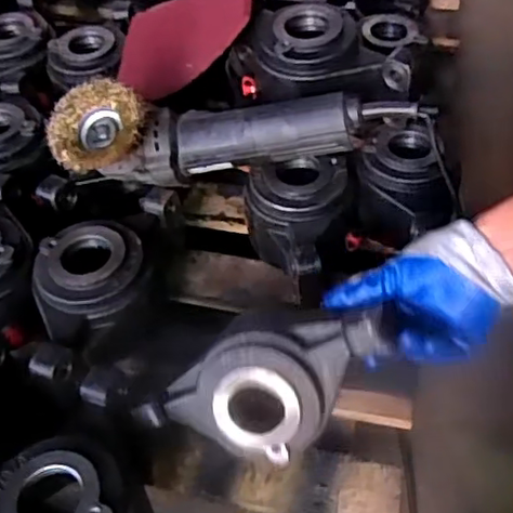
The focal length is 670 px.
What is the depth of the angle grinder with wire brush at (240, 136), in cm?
65.1
